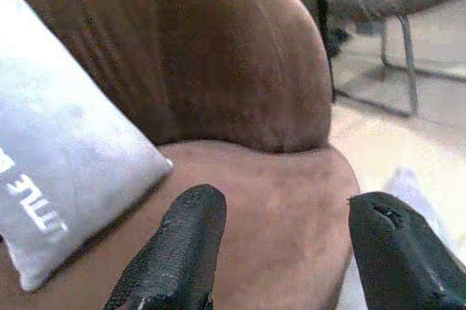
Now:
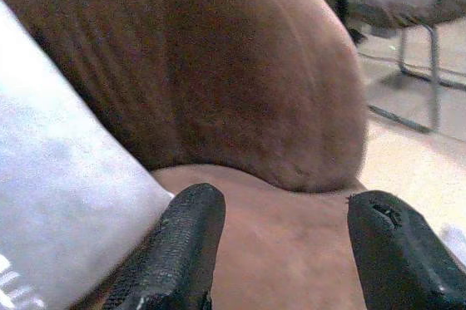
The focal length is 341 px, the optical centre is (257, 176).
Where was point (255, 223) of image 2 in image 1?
[240, 174]
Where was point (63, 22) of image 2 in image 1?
[72, 19]
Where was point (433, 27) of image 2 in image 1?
[405, 19]
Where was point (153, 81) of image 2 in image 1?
[150, 66]
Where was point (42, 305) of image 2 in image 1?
[65, 228]
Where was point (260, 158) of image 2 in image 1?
[243, 123]
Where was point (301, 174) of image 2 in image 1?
[278, 135]
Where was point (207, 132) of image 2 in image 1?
[198, 107]
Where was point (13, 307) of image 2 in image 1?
[44, 227]
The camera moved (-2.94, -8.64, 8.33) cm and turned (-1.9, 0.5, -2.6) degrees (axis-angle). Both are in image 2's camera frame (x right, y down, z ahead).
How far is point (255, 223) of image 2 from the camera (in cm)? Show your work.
Same point in image 1: (240, 174)
Lens distortion: small
Corrected for the turn = (240, 174) rotated by (1.9, -0.5, 2.6) degrees = (237, 162)
Shift in y = 162 - 223 = -61 px
Pixels from centre = 162 - 176 = -14 px
Depth = (focal length · move down - pixels from centre · move ahead) / shift = (341 · (-8.64) - (-14) · 8.33) / (-61) = (-2946.24 - (-116.62)) / (-61) = -2829.62 / (-61) = 46.4 cm
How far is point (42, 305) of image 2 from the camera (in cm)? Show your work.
Same point in image 1: (65, 228)
Lens distortion: small
Corrected for the turn = (65, 228) rotated by (1.9, -0.5, 2.6) degrees = (60, 208)
Shift in y = 208 - 305 = -97 px
Pixels from centre = 208 - 176 = 32 px
Depth = (focal length · move down - pixels from centre · move ahead) / shift = (341 · (-8.64) - 32 · 8.33) / (-97) = (-2946.24 - 266.56) / (-97) = -3212.8 / (-97) = 33.1 cm
